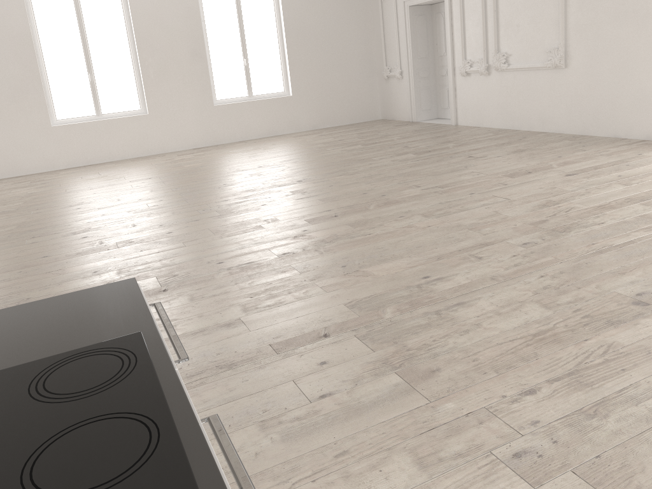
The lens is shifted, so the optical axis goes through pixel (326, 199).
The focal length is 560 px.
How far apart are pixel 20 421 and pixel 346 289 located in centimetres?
278

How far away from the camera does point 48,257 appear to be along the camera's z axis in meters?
5.06

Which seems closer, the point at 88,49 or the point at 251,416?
the point at 251,416

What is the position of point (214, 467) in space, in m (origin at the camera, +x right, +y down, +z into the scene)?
(-0.16, 0.38, 0.80)

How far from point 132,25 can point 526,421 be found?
10785 mm

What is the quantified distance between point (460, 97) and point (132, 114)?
6489mm

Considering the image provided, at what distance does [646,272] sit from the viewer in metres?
3.41

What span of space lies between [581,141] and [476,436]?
6.73 metres

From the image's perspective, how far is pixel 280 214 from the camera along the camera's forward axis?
5.68 metres

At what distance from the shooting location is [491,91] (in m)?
10.0

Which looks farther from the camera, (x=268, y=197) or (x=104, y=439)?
(x=268, y=197)

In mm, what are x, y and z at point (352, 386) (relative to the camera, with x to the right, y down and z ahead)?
(120, 846, 2552)

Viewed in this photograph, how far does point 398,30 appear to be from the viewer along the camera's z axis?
12257 mm

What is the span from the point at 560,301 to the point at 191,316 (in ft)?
7.13

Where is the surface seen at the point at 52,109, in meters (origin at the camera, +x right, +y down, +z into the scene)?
(-5.18, -1.70, 10.66)

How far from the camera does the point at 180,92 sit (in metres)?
11.5

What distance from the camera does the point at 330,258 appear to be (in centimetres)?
426

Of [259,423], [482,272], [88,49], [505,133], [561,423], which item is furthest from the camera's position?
[88,49]

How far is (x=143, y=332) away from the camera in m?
1.26

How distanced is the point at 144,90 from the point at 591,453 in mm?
10716

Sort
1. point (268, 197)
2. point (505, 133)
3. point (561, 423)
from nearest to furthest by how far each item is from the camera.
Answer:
point (561, 423)
point (268, 197)
point (505, 133)

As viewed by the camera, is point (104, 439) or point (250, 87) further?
point (250, 87)

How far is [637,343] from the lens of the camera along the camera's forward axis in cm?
265
